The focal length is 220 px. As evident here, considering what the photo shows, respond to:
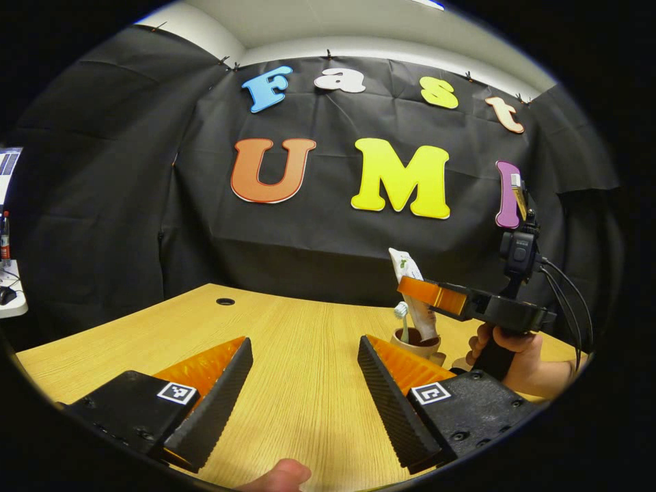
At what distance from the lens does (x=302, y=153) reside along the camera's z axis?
68.7 centimetres

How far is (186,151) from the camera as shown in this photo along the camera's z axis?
1.969 ft

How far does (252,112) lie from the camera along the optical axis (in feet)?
2.277

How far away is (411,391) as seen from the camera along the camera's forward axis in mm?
68

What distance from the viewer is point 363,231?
26.17 inches

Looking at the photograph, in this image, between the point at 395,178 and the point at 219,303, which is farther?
the point at 395,178

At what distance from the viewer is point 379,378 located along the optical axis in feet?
0.308

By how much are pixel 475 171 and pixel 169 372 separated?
0.974m

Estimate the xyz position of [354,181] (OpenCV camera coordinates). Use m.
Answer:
(0.090, -0.238, 0.679)

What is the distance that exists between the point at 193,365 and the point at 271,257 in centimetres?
58.4

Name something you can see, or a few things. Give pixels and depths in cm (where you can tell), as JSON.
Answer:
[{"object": "tan cup", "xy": [415, 346]}, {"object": "wooden desktop", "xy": [285, 342], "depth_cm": 35.6}, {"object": "white toothpaste tube", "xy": [409, 270]}, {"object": "toothbrush", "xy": [401, 315]}]

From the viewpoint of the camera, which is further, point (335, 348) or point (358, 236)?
point (358, 236)

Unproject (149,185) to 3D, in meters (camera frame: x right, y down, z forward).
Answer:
(-0.571, -0.232, 0.509)

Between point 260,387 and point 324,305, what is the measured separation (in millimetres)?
379

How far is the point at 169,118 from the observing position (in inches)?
19.49

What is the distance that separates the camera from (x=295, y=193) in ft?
2.219

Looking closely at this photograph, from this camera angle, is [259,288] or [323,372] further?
[259,288]

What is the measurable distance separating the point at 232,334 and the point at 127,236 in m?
0.495
